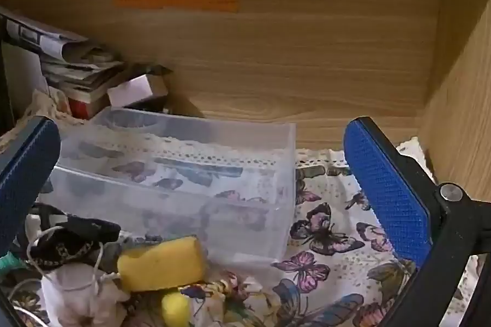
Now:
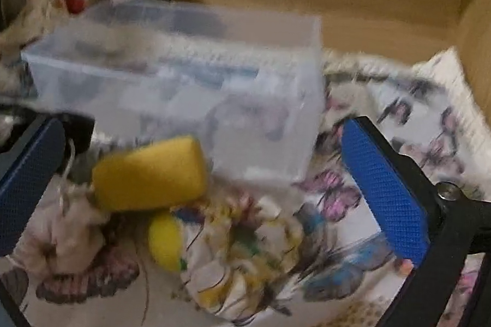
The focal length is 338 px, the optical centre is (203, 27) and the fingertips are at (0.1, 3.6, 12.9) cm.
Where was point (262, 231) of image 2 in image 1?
[249, 301]
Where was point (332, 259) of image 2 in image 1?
[304, 319]
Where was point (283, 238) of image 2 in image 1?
[265, 306]
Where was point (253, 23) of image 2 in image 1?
[236, 130]
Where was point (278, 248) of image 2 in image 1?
[261, 313]
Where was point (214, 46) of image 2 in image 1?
[203, 149]
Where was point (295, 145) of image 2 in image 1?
[274, 233]
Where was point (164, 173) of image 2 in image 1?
[172, 264]
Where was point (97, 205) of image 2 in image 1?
[121, 287]
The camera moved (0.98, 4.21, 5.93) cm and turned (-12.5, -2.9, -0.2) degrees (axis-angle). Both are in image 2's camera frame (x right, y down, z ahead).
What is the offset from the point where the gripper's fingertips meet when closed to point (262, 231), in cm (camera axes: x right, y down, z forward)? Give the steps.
In image 1: (249, 301)
Lens distortion: too large to triangulate
Depth ≈ 16.0 cm
Right of the camera ≈ 3.3 cm
Down from the camera ≈ 11.3 cm
Offset = (right, down, depth) − fingertips = (3.3, 11.3, 16.0) − (0.1, 3.6, 12.9) = (3.2, 7.7, 3.1) cm
Would the fingertips close on that exact spot? no
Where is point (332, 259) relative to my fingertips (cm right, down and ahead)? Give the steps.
In image 1: (304, 319)
Lens distortion: too large to triangulate
Depth ≈ 15.3 cm
Right of the camera ≈ 7.6 cm
Down from the camera ≈ 13.6 cm
Offset = (right, down, depth) − fingertips = (7.6, 13.6, 15.3) − (0.1, 3.6, 12.9) = (7.5, 10.0, 2.4) cm
Would the fingertips close on that exact spot? no
